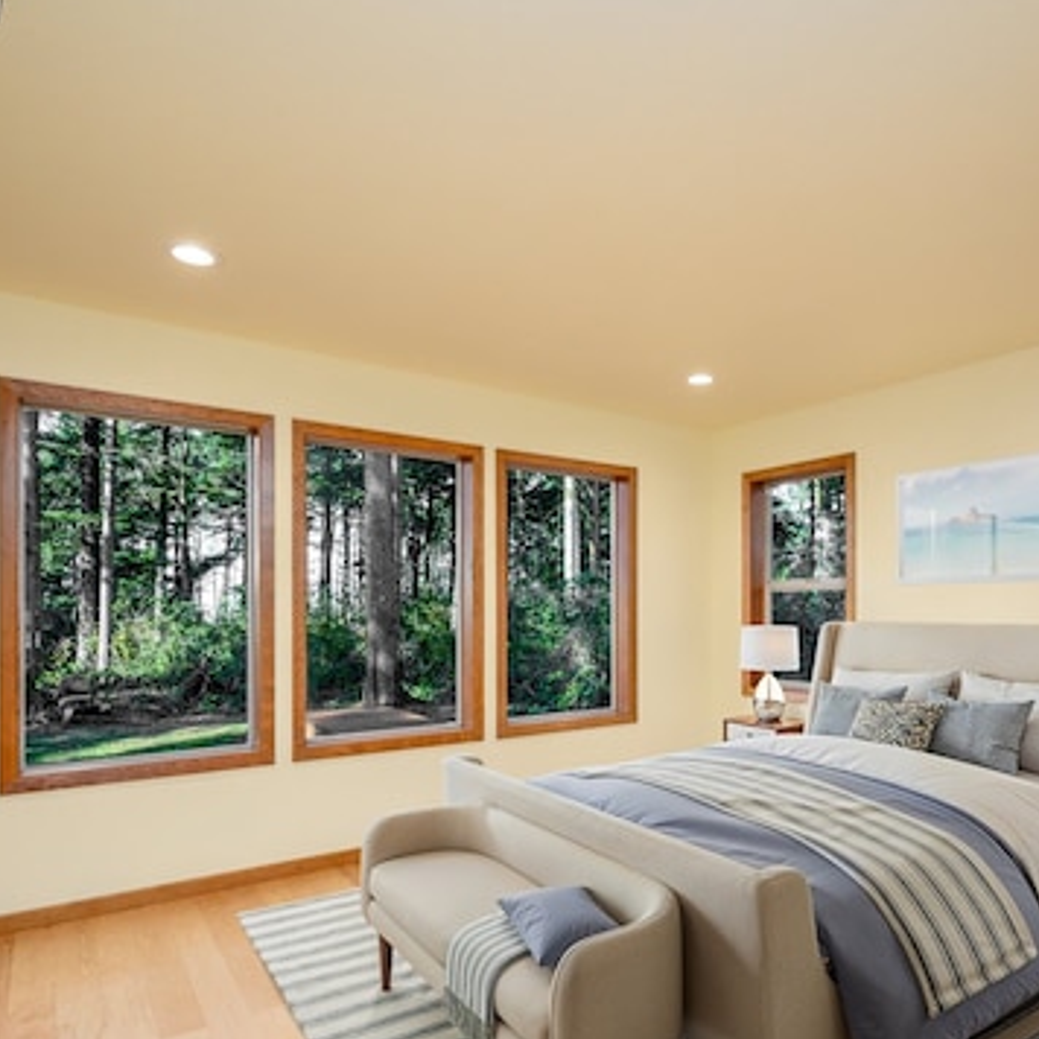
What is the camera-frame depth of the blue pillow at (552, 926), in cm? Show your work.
Opposite edges: (518, 940), (593, 892)
Physical size parallel to the image plane: about 22.1 cm
Apparent size = sqrt((593 - 518)^2 + (940 - 892)^2) = 89 px
Focal length: about 790 px
Depth = focal length * physical size / apparent size = 790 * 22.1 / 89 = 196.2 cm
